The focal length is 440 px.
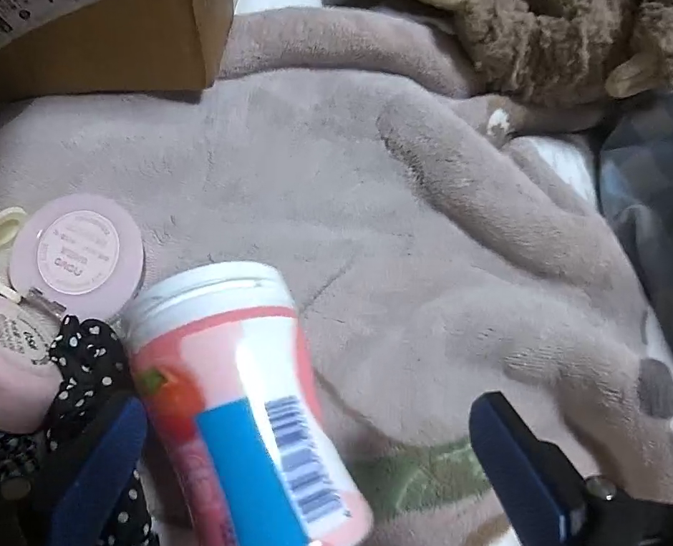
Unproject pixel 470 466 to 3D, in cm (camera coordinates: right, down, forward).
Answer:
(4.7, 6.6, 13.7)

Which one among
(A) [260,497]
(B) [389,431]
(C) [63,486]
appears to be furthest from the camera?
(B) [389,431]

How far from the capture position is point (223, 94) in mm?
180

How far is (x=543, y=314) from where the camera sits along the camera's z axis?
148mm

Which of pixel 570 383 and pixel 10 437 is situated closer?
pixel 10 437

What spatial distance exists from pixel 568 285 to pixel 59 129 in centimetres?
23.7

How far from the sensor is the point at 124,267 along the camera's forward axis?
0.490ft

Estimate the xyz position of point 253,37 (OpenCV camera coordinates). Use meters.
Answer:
(-0.039, -0.113, 0.189)

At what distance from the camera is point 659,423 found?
13.4cm

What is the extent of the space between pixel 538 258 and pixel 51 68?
0.783 feet

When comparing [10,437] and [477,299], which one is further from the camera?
[477,299]

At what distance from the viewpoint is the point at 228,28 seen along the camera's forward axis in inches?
7.48

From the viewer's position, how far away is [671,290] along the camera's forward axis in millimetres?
152

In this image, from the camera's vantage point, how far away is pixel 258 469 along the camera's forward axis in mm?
98

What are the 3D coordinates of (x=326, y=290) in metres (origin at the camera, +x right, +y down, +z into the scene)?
(-0.003, 0.006, 0.153)

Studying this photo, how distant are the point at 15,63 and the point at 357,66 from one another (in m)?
0.176

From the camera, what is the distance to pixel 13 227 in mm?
151

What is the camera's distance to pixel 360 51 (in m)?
0.186

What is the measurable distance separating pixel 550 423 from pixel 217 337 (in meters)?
0.119

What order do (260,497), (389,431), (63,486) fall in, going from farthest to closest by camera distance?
1. (389,431)
2. (260,497)
3. (63,486)

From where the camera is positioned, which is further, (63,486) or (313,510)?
(313,510)

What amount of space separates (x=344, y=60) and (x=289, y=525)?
18.3 centimetres

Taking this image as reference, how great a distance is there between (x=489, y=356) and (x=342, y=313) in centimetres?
5.4
